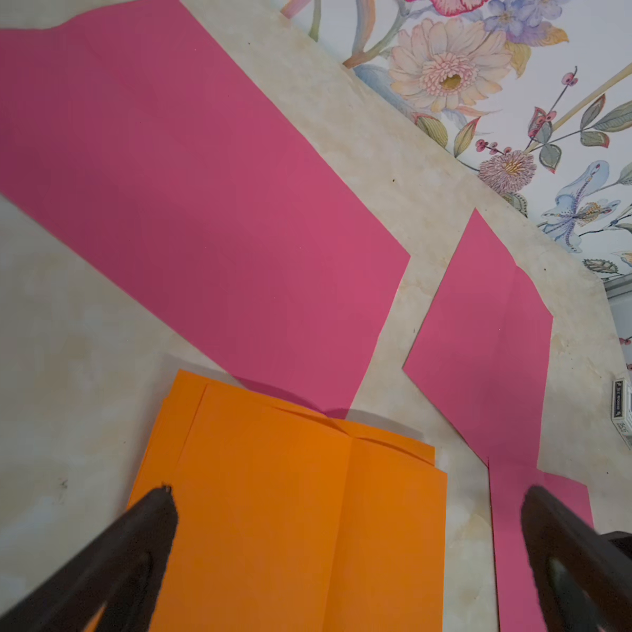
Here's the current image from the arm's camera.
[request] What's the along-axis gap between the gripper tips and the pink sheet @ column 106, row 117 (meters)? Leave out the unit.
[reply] 0.189
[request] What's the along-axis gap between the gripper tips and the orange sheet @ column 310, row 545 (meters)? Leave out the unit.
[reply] 0.066
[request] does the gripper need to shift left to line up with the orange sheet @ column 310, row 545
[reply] Yes
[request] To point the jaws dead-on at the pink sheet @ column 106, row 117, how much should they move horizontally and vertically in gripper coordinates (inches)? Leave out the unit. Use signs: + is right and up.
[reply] (-6.1, 3.5)
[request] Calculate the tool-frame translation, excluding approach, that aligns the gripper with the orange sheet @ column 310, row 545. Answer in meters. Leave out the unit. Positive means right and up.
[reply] (-0.023, -0.125)
